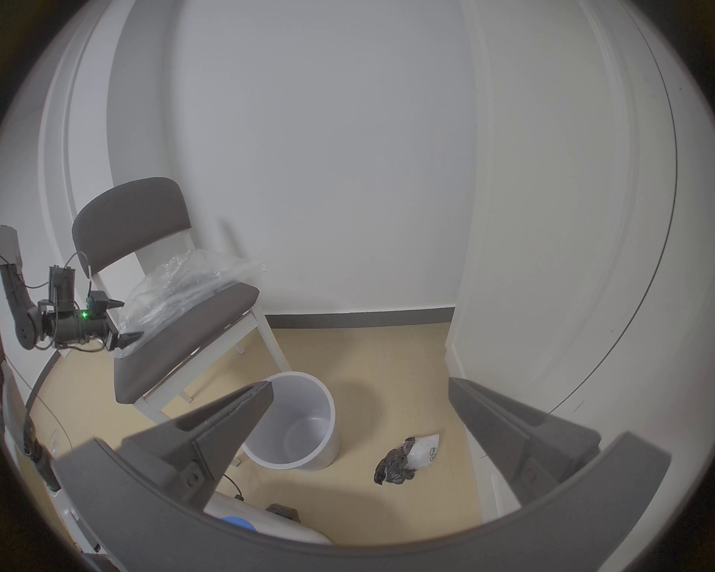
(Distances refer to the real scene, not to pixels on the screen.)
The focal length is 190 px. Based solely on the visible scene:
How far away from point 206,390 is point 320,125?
1083mm

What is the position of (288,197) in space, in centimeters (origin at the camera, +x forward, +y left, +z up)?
(60.3, 23.9, 30.7)

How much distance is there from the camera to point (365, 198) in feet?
1.957

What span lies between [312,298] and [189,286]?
1.641 feet

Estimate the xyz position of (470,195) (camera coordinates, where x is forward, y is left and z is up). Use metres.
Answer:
(0.559, -0.381, 0.311)

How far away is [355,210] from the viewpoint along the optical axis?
619mm

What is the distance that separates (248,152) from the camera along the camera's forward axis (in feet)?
1.685

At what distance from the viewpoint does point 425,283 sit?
756 millimetres

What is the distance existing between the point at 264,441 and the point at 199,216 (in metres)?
0.853

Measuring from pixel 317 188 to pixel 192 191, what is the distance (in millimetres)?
543

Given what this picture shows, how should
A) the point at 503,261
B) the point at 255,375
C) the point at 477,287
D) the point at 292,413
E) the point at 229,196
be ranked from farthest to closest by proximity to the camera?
the point at 255,375 > the point at 229,196 > the point at 292,413 > the point at 477,287 > the point at 503,261

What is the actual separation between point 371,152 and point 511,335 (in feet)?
1.973

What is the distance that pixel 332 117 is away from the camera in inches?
18.10

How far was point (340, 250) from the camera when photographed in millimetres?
701

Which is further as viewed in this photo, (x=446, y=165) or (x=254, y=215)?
(x=254, y=215)

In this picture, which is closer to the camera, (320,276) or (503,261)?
(503,261)

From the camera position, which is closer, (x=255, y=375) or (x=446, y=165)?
(x=446, y=165)

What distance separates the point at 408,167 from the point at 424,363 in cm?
69.8

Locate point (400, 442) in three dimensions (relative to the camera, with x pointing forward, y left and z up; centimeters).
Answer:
(46.4, -12.3, -45.8)

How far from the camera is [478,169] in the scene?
345 mm

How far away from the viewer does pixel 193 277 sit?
40.2 cm

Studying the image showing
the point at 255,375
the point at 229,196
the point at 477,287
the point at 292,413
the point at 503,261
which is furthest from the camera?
the point at 255,375

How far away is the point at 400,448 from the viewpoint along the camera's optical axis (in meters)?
0.413
